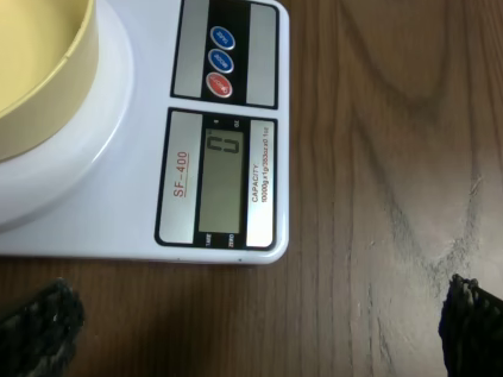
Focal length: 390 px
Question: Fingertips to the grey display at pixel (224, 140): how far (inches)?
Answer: That's about 4.4in.

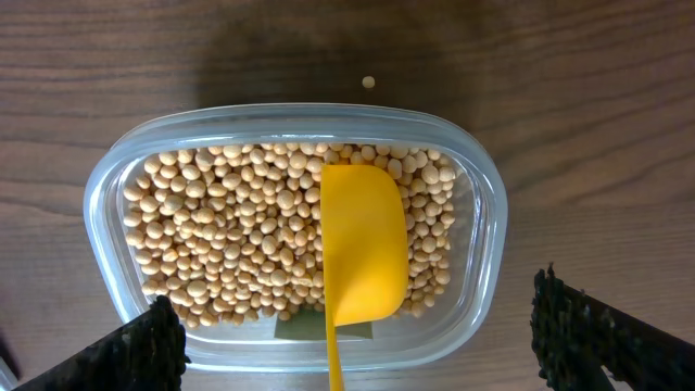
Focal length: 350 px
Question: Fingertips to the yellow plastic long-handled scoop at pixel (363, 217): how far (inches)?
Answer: That's about 1.8in.

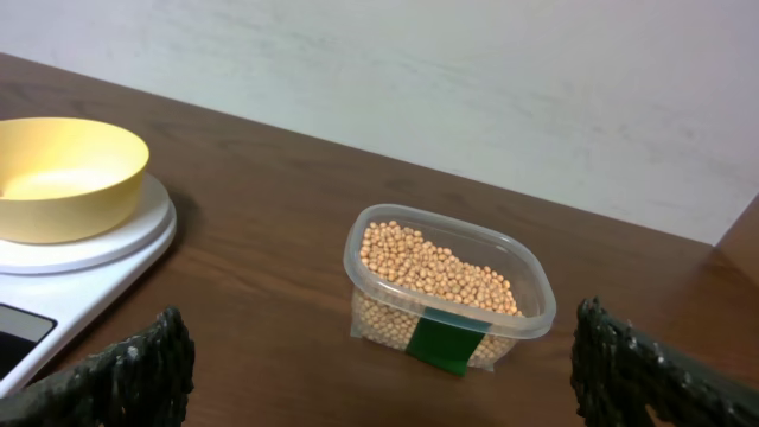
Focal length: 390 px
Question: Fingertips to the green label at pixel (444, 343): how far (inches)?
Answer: That's about 7.8in.

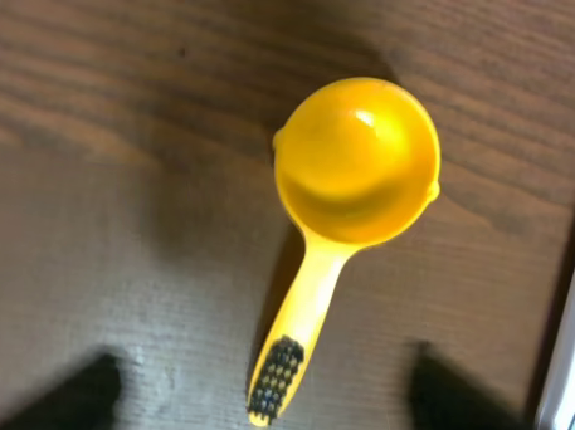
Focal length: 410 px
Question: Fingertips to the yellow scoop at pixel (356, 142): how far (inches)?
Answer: That's about 4.7in.

